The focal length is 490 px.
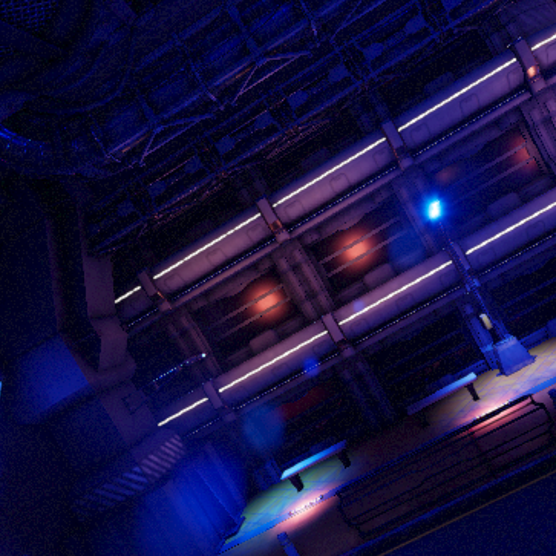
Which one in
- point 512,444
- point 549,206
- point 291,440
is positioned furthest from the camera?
point 291,440

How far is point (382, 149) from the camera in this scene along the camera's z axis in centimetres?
1673

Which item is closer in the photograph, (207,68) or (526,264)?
(207,68)

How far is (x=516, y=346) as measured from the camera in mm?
15279

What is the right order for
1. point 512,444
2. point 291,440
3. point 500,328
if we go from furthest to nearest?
1. point 291,440
2. point 500,328
3. point 512,444

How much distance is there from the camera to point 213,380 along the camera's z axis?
18115mm

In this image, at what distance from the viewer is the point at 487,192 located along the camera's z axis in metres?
17.2

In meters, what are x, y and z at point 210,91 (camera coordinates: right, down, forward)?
(-1.29, -3.80, 10.99)

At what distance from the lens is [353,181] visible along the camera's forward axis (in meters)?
17.2

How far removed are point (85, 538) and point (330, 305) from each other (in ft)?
35.4

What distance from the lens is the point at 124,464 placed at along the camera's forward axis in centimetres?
1512

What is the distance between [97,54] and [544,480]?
1207 cm

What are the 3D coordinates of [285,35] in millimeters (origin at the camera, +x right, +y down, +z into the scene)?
(251, -4676, 10309)

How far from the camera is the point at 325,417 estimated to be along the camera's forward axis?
1839 centimetres

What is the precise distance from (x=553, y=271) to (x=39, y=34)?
16224mm

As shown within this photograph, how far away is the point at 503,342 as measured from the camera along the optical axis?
50.8 feet

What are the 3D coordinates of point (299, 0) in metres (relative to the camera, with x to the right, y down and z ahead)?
(0.52, -5.33, 10.29)

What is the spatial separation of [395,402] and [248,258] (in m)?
7.66

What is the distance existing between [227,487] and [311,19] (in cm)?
1474

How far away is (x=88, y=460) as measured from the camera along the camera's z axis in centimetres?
1575

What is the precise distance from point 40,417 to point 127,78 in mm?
10672

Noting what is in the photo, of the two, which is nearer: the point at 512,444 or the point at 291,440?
the point at 512,444

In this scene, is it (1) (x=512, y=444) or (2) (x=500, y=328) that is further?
(2) (x=500, y=328)
